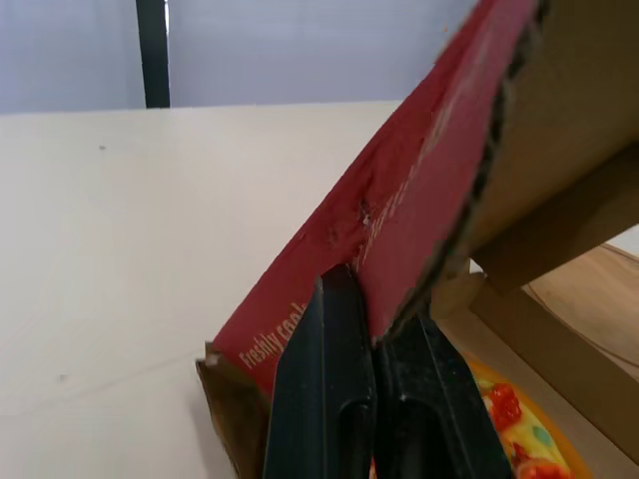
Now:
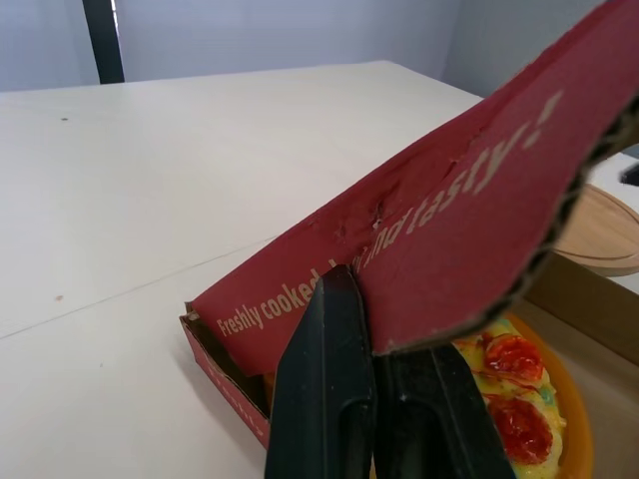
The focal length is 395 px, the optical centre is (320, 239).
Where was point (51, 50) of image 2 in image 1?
[103, 73]
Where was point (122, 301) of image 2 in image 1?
[132, 356]
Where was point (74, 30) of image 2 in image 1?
[126, 55]
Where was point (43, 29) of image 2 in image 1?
[98, 53]
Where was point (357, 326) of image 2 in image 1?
on the gripper
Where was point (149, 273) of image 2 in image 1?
[164, 325]
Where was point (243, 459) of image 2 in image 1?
out of view
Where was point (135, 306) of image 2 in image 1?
[144, 363]
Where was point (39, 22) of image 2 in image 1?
[95, 47]
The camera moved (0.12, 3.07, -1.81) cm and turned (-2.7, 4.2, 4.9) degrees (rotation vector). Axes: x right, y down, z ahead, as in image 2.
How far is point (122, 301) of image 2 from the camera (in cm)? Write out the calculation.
In image 1: (132, 356)
Lens distortion: small
Corrected for the turn = (132, 356) rotated by (2.7, -4.2, -4.9) degrees = (108, 357)
Parallax in y = 357 − 301 = 56 px
Pixels from centre = 357 − 239 = 118 px
Depth = (focal length × move down − pixels from centre × move ahead) ÷ parallax = (395 × 3.07 − 118 × (-1.81)) ÷ 56 = (1212.65 − (-213.58)) ÷ 56 = 1426.23 ÷ 56 = 25.5 cm
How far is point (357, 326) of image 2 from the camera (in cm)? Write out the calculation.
In image 1: it moves with the camera, so can't triangulate
Depth by eye ≈ 6.9 cm
